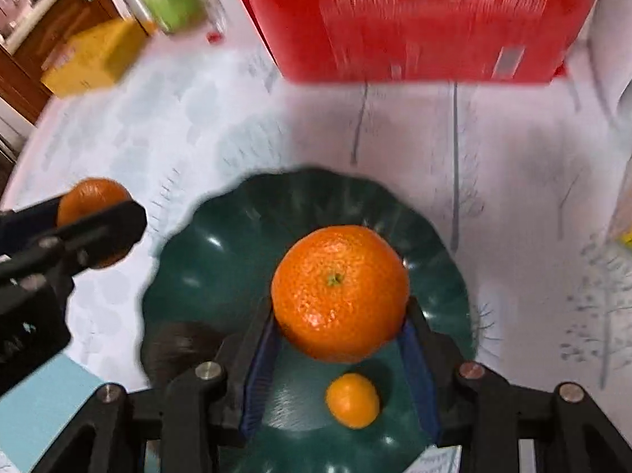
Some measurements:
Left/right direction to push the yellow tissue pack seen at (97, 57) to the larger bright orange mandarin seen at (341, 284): right.
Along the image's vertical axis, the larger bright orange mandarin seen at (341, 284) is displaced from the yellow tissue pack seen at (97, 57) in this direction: down.
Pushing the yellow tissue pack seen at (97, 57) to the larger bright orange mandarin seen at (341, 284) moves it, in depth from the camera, closer
